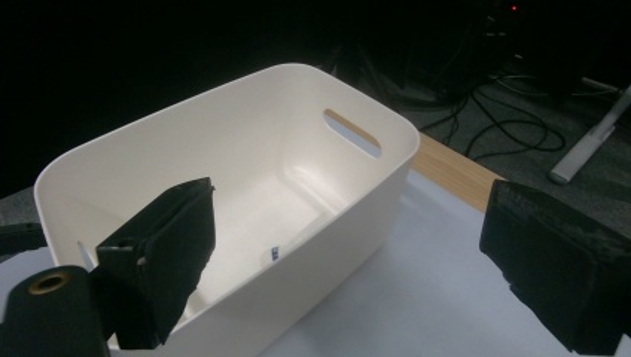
### Along the viewing direction, how far away is the point at column 155, row 91 (millimeters)? Roughly is fine. Number only.
1175

### I'd like to know which is nearer the camera: the point at column 530, row 246 or the point at column 139, row 107.
point at column 530, row 246

### The point at column 155, row 91 and the point at column 170, row 203: distance (millimeters)? Roughly is fine. Number only.
1271

### Is the separation between the point at column 36, row 134 and the camera under 650 mm? Answer yes or no.
no

